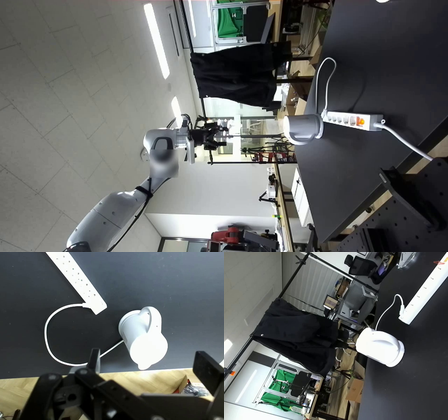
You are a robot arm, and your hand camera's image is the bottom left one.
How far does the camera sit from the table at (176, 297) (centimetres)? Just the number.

66.7

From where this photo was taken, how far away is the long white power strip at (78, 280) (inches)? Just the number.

22.4

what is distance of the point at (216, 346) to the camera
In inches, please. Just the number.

32.4

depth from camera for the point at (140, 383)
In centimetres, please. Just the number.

193.0

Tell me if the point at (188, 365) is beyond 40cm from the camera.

Yes

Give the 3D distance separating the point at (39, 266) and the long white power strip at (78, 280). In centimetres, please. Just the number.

12.3

